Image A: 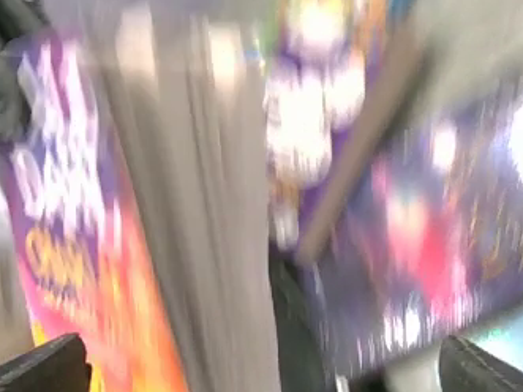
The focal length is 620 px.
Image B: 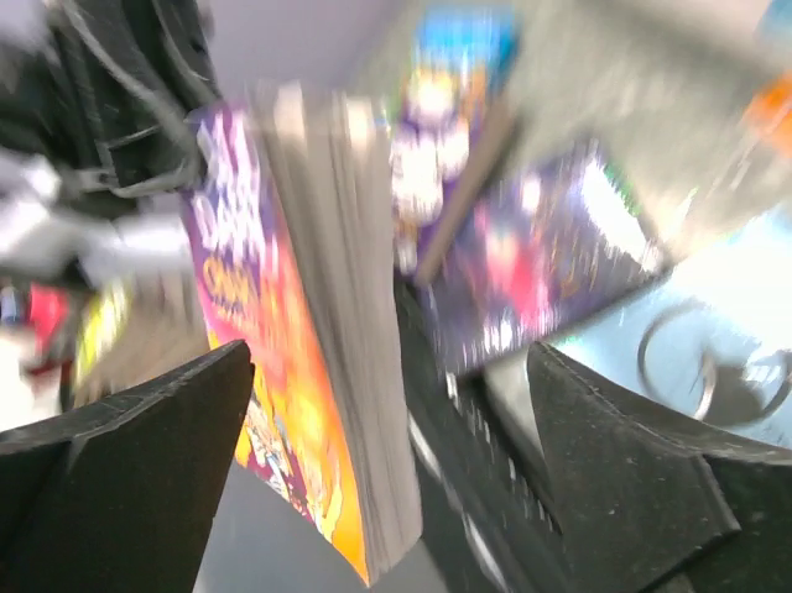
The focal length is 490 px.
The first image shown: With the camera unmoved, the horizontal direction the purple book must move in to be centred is left.
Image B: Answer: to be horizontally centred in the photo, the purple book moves left.
